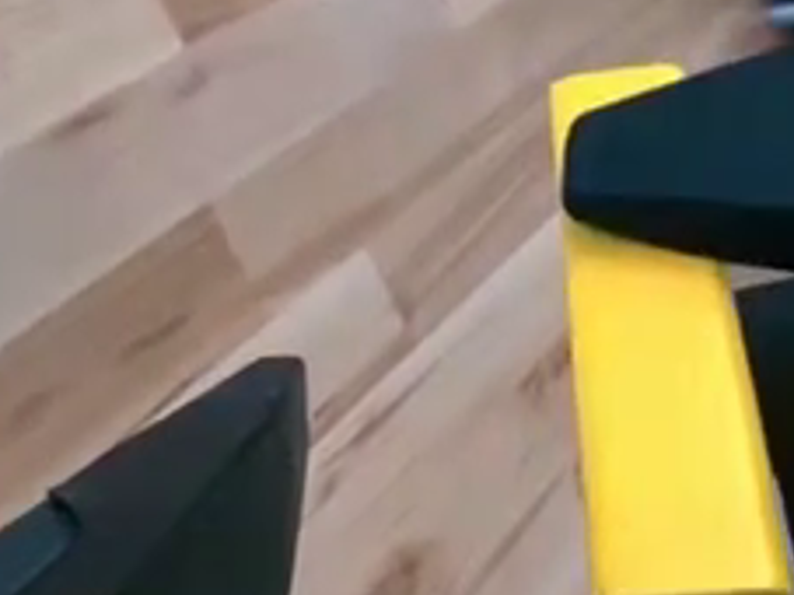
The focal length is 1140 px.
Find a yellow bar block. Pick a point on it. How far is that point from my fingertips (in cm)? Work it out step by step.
Where the fingertips would meet: at (563, 419), depth ≈ 11.0 cm
Yellow bar block: at (680, 495), depth ≈ 9.0 cm
Ahead = object depth - fingertip depth = 9.0 - 11.0 = -2.0 cm
Right of the fingertips ≈ 0.7 cm
Down from the fingertips ≈ 0.3 cm
Distance = sqrt(ahead^2 + right^2 + down^2) = sqrt((-2.0)^2 + 0.7^2 + 0.3^2) = 2.1 cm
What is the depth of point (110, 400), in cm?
32.7
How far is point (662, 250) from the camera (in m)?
0.109
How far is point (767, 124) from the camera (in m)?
0.107
